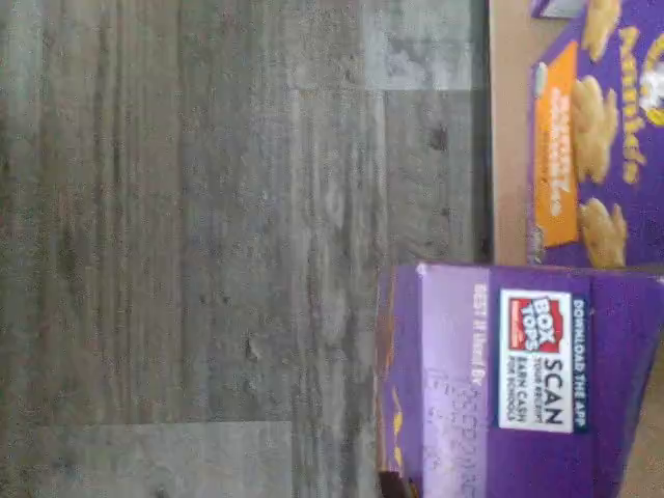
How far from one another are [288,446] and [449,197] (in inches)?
8.75

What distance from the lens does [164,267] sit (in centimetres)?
46.7

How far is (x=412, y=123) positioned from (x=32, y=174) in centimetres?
28.7

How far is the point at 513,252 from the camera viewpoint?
0.408m

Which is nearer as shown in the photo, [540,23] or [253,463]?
[540,23]

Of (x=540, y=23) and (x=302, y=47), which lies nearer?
(x=540, y=23)

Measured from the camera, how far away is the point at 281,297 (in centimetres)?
46.9

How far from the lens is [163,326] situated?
0.464 metres

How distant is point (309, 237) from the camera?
0.472 meters

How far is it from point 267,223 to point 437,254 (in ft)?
0.432

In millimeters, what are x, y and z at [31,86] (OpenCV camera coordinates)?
(-232, -130, 472)

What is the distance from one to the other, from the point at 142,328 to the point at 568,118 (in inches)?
12.68

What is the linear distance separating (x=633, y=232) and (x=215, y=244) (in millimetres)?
298

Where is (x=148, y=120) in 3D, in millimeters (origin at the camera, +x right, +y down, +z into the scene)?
(-145, -105, 474)

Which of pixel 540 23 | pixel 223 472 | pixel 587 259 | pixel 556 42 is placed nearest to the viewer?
pixel 587 259

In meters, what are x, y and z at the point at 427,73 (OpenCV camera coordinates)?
(0.067, -0.144, 0.484)

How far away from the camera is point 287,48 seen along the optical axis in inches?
18.94

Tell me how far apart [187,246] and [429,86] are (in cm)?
22.1

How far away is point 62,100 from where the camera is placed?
0.472m

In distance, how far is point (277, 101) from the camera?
0.478 meters

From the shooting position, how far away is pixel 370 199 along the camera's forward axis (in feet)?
1.562

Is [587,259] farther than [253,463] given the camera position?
No

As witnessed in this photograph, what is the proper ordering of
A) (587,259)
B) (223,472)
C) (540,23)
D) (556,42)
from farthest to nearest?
1. (223,472)
2. (540,23)
3. (556,42)
4. (587,259)
